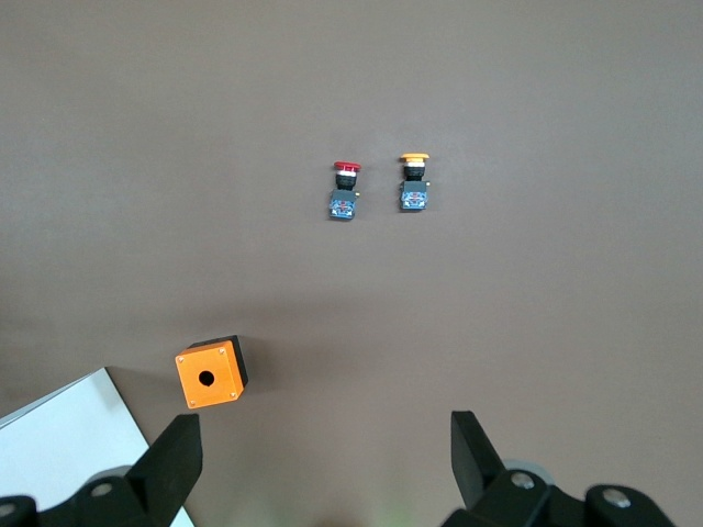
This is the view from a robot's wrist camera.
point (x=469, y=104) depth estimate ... 60 centimetres.
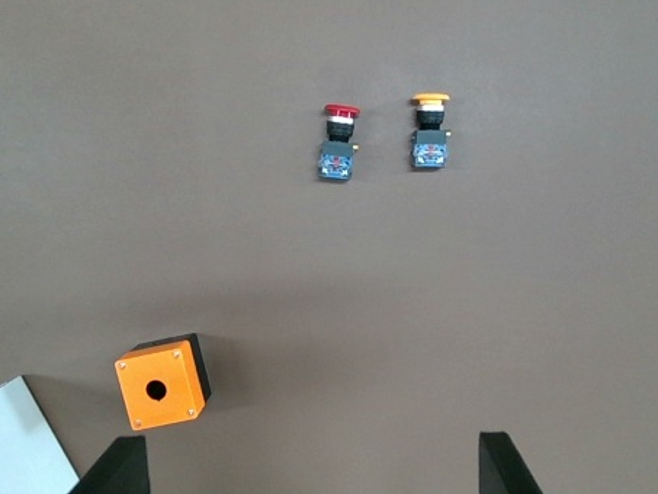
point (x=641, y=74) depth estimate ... 59 centimetres.
